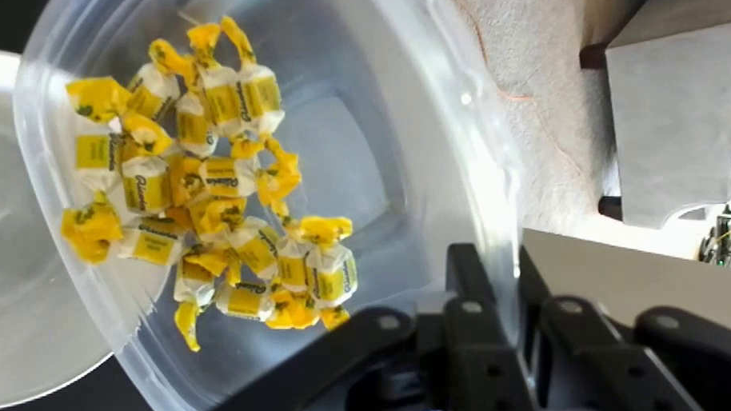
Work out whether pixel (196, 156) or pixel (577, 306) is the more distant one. Pixel (196, 156).
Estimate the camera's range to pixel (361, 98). 222 mm.
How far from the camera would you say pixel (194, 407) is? 228 mm.
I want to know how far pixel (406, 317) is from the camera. 124 mm.
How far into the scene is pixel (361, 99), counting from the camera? 222 mm.
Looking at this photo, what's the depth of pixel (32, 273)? 355 mm.
